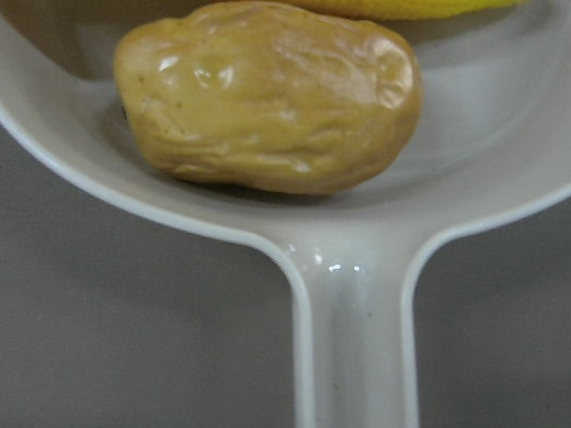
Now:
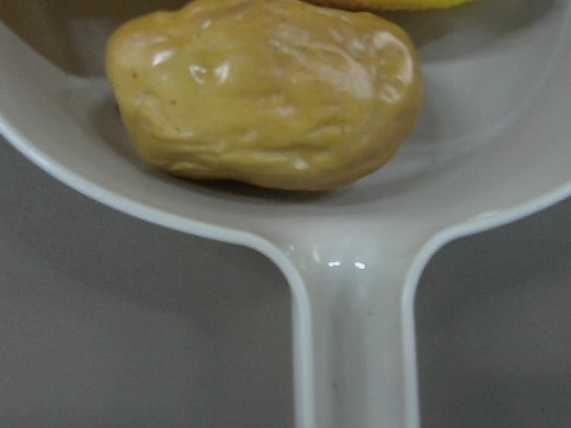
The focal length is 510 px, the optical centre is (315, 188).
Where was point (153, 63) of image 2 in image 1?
[160, 67]
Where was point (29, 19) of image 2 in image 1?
[41, 25]
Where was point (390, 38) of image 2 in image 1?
[390, 46]
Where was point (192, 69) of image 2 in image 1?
[197, 73]
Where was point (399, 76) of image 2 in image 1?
[399, 82]
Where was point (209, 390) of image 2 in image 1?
[211, 388]
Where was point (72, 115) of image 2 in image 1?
[82, 119]
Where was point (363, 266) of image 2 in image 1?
[363, 266]
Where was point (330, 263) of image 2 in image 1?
[331, 264]
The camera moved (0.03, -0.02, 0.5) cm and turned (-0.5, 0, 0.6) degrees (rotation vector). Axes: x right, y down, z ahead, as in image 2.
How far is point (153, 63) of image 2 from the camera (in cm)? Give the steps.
In image 1: (160, 67)
Lens distortion: small
Corrected for the turn = (160, 67) rotated by (0.5, 0, -0.6) degrees = (158, 64)
Shift in x = 158 − 153 = 5 px, too small to triangulate
Depth by eye ≈ 13.5 cm
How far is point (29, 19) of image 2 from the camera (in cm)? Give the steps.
In image 1: (41, 25)
Lens distortion: small
Corrected for the turn = (41, 25) rotated by (0.5, 0, -0.6) degrees = (39, 23)
Shift in x = 39 − 29 = 10 px
Pixels from centre = 39 − 315 = -276 px
Depth = (focal length × move right − pixels from centre × move ahead) ÷ shift = (510 × 0.03 − (-276) × 0.5) ÷ 10 = (15.3 − (-138)) ÷ 10 = 153.3 ÷ 10 = 15.3 cm
